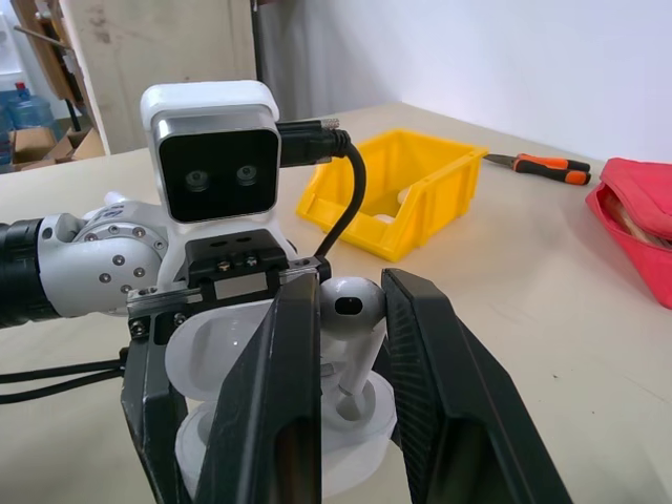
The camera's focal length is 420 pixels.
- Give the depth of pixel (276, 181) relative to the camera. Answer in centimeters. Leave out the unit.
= 16.1
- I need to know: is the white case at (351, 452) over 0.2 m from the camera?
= No.
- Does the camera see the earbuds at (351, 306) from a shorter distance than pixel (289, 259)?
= Yes.
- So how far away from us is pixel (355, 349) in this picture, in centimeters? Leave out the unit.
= 10.4
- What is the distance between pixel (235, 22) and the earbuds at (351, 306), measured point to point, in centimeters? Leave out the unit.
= 94.3
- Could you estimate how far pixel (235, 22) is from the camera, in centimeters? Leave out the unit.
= 87.3
